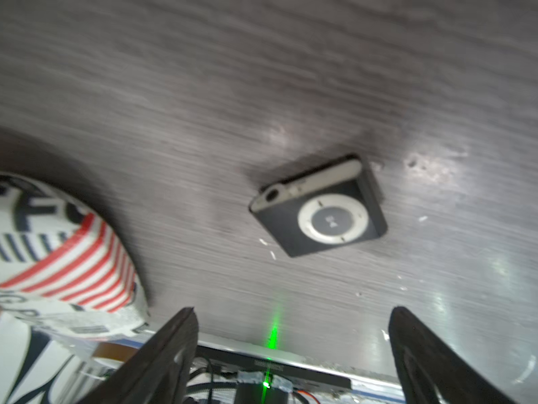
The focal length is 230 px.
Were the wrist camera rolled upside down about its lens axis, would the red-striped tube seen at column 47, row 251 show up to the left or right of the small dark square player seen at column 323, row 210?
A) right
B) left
A
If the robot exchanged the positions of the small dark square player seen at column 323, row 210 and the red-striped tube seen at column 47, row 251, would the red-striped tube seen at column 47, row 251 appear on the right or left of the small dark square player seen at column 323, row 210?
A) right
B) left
A
